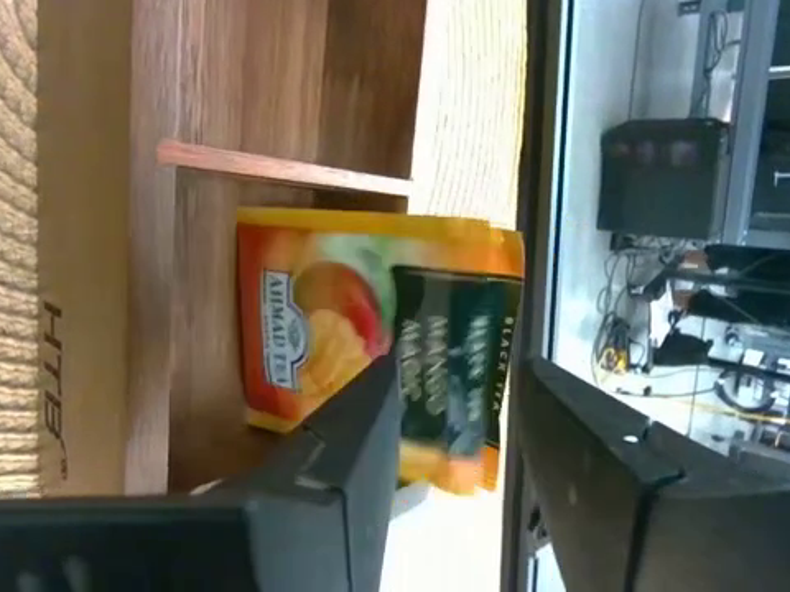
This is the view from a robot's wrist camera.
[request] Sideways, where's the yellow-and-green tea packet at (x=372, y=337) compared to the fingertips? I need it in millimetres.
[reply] 21 mm left
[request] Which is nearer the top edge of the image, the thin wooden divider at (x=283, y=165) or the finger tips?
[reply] the thin wooden divider at (x=283, y=165)
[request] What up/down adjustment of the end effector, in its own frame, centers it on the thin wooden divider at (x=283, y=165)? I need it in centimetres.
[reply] 4 cm up
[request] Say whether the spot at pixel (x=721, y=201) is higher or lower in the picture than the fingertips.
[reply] higher
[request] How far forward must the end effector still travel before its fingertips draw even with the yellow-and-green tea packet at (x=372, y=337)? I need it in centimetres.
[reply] about 2 cm
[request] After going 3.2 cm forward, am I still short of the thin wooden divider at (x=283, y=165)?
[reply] nope
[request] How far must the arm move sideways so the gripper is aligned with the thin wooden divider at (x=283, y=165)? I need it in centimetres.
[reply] 4 cm left
